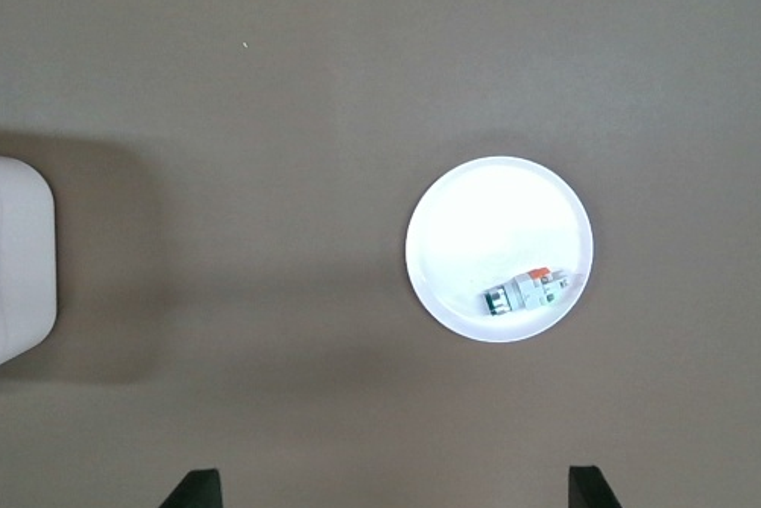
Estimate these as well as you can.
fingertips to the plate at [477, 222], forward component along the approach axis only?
43.7 cm
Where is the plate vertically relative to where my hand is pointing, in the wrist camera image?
up: 5.1 cm
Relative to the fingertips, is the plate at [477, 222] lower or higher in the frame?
higher
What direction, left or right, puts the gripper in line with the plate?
right
